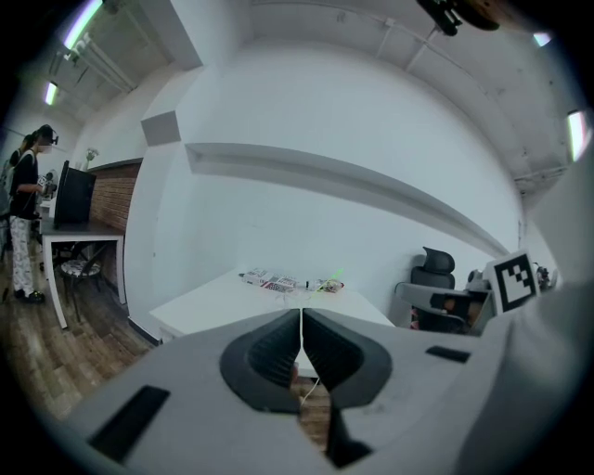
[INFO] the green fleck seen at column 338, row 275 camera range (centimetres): 84
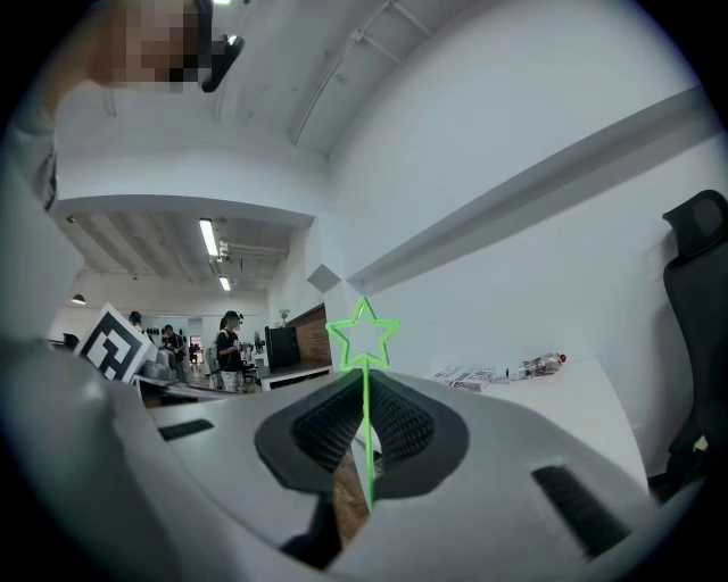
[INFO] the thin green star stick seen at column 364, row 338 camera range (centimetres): 128
